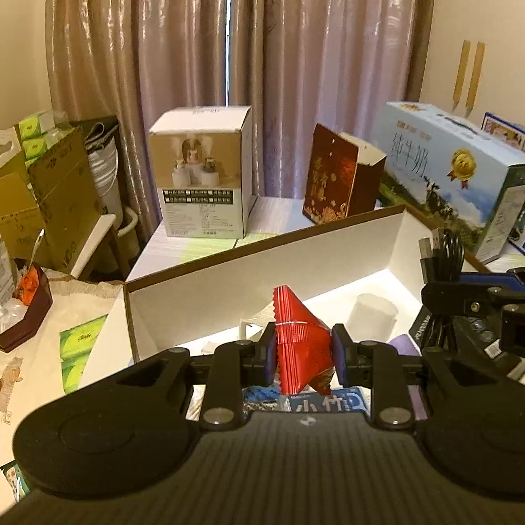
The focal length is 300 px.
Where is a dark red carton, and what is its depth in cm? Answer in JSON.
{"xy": [340, 182], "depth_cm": 42.7}
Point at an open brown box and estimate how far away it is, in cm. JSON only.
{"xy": [274, 259], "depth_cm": 31.3}
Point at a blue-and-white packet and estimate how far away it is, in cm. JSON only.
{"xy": [328, 402], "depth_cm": 25.0}
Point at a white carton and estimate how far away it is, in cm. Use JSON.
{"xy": [202, 174], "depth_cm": 39.3}
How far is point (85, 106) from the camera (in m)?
1.112
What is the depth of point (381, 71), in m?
1.112
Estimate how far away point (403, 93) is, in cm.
114.1
